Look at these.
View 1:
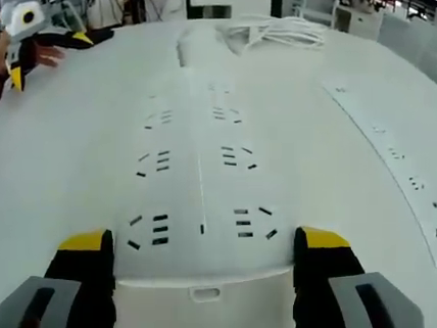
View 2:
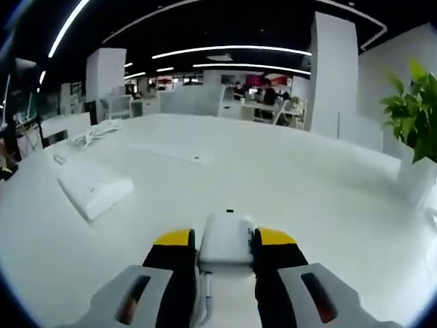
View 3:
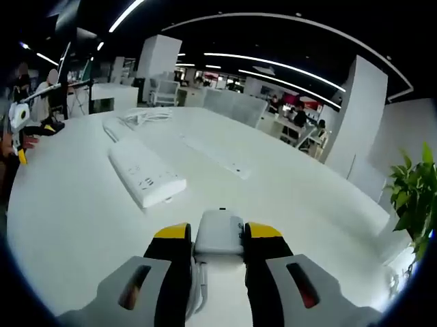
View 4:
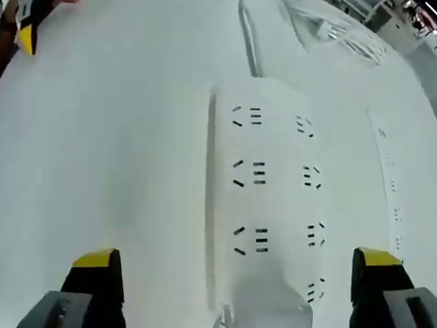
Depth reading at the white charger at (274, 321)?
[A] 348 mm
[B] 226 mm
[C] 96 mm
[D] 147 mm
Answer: [C] 96 mm
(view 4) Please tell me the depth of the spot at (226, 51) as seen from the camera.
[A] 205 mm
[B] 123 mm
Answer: [A] 205 mm
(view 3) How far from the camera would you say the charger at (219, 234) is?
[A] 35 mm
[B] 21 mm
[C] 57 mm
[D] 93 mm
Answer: [D] 93 mm
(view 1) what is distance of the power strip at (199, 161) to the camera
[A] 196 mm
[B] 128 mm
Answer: [B] 128 mm
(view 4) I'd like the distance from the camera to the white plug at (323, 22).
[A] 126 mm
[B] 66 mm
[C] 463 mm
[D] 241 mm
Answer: [D] 241 mm
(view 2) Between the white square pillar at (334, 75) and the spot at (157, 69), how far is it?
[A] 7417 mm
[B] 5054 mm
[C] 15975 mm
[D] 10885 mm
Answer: [B] 5054 mm
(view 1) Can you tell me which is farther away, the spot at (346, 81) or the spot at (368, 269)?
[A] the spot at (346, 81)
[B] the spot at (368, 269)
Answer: [A] the spot at (346, 81)
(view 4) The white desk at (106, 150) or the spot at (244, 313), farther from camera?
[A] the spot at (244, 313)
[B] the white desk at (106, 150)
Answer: [B] the white desk at (106, 150)
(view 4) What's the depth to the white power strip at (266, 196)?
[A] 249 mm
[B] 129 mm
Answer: [B] 129 mm
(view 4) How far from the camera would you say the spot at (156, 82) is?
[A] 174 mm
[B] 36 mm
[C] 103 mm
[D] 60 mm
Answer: [A] 174 mm
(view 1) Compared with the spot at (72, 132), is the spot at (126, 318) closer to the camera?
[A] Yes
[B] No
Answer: [A] Yes
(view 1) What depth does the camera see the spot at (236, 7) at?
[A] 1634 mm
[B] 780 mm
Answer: [A] 1634 mm
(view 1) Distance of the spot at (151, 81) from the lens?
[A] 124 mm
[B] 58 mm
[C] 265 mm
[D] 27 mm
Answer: [C] 265 mm
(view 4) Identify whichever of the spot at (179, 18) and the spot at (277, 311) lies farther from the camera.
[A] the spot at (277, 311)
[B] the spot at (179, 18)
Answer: [B] the spot at (179, 18)
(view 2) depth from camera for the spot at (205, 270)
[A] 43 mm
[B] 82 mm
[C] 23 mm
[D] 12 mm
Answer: [B] 82 mm
